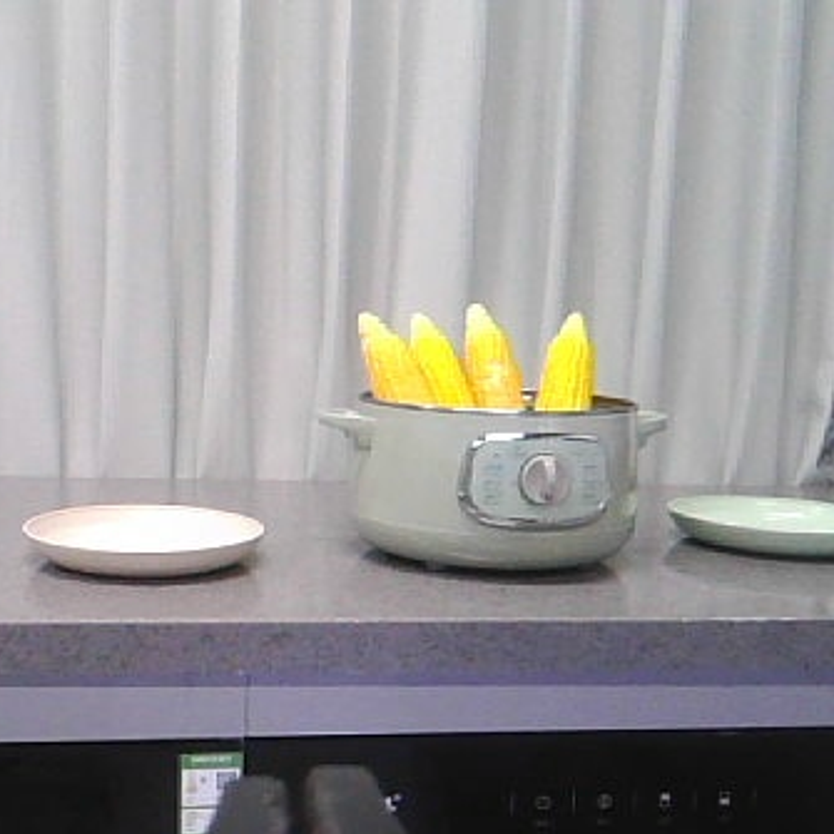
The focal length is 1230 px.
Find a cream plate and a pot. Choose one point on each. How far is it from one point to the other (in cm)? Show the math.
Cream plate: pixel (110, 541), depth ≈ 99.3 cm
Pot: pixel (476, 486), depth ≈ 92.4 cm
Gap in the image plane ≈ 28.8 cm
Depth gap = 99.3 − 92.4 = 6.9 cm
Straight-line distance = √(gap in the image plane² + depth gap²) = √(28.8² + 6.9²) = 29.6 cm
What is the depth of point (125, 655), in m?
0.805
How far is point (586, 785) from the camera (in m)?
0.868
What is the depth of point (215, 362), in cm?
139.4
